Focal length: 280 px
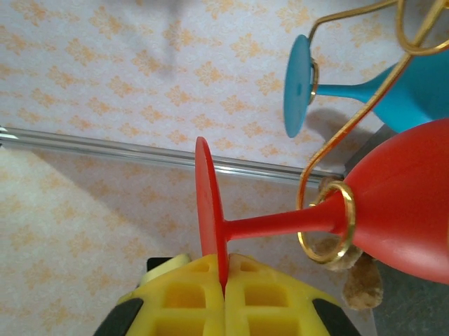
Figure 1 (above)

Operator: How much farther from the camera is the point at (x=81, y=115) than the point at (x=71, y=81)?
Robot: 3.5 inches
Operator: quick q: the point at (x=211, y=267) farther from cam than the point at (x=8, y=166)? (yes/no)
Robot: no
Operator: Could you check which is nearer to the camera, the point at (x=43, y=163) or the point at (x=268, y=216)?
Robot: the point at (x=268, y=216)
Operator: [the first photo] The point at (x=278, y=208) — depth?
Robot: 29.6 inches
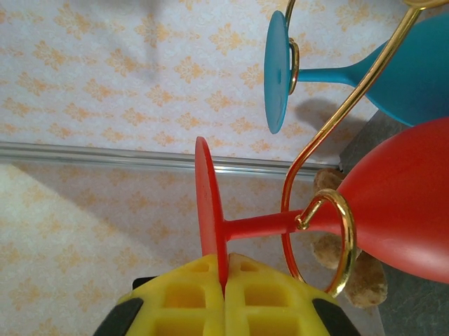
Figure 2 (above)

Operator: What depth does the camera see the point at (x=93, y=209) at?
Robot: 25.9 inches
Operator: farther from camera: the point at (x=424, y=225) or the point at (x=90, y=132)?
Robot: the point at (x=90, y=132)
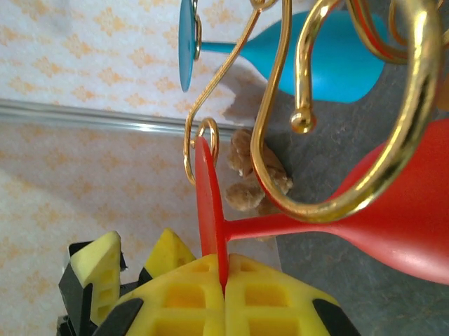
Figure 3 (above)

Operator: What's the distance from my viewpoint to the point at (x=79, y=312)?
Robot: 7.2 inches
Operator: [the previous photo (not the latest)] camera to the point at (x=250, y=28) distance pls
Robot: 17.3 inches
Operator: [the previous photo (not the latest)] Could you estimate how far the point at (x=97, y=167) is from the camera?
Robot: 28.3 inches
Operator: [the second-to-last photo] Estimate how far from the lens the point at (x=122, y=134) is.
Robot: 26.3 inches
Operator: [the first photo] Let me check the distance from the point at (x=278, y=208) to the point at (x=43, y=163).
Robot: 25.1 inches
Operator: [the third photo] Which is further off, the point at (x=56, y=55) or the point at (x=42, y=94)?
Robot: the point at (x=42, y=94)
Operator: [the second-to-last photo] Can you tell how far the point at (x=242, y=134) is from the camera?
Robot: 26.3 inches
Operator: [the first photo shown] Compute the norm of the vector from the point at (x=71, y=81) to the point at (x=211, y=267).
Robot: 25.0 inches
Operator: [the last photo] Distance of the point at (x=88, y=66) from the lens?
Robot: 23.1 inches
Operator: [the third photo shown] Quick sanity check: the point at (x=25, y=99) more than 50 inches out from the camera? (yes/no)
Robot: no
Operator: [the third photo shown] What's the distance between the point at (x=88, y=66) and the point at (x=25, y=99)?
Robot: 8.1 inches
